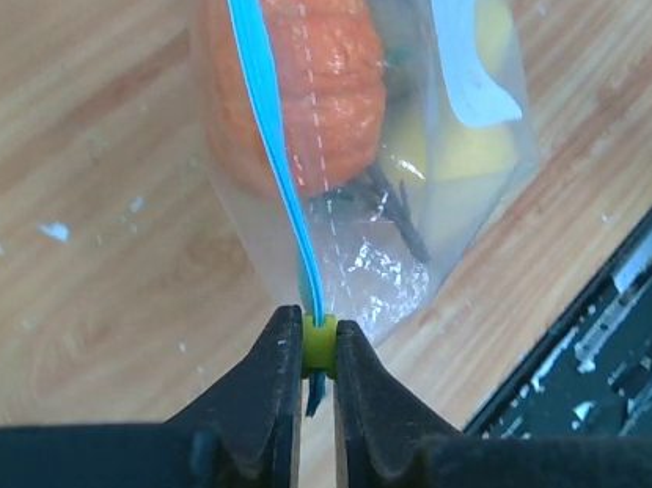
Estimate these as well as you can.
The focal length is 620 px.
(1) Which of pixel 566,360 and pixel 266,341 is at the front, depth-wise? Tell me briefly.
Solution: That would be pixel 266,341.
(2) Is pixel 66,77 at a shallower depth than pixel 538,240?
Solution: Yes
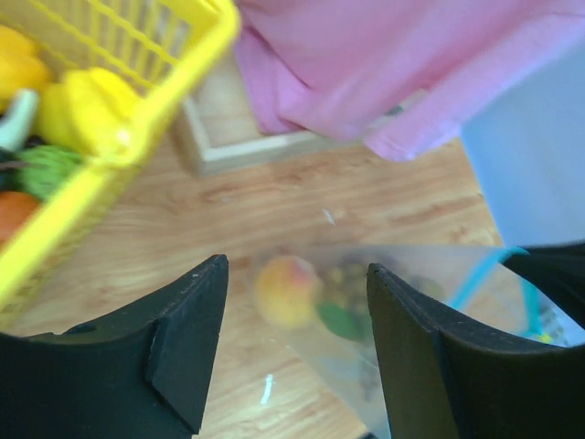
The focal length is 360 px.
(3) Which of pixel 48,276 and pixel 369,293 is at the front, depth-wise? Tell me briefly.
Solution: That would be pixel 369,293.
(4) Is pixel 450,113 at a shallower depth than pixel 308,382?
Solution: Yes
